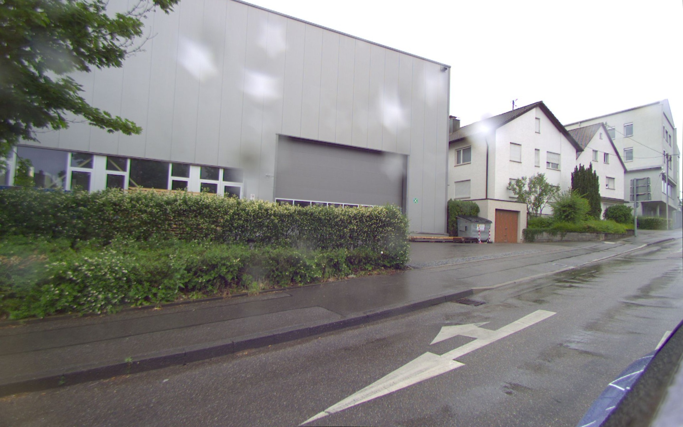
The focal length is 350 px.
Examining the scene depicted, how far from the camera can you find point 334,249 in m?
8.19

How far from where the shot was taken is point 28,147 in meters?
13.6

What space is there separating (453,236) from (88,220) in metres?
18.3

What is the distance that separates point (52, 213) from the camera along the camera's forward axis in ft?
21.2

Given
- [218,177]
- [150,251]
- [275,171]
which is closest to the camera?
[150,251]

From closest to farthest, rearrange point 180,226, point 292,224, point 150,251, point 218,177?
point 150,251, point 180,226, point 292,224, point 218,177

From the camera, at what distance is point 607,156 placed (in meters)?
43.0

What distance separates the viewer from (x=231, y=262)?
242 inches

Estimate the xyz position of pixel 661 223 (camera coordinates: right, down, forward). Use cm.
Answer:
(3711, 153, 4037)

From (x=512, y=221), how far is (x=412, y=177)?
8.09m

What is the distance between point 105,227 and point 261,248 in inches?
121

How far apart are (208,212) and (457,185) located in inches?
1040

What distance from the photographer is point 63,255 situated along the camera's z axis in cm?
549

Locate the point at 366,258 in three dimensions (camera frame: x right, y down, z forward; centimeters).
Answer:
(71, 112, 843)

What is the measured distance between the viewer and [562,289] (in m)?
22.6

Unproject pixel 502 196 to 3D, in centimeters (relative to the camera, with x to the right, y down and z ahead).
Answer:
(1246, -91, 2664)

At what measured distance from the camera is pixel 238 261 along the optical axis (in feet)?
21.3

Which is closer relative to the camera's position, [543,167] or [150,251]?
[150,251]

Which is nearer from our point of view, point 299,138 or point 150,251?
point 150,251

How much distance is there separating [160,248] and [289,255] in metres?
2.49

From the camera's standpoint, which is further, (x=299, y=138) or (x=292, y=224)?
(x=299, y=138)

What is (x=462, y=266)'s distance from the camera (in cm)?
977

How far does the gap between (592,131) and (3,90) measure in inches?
1952
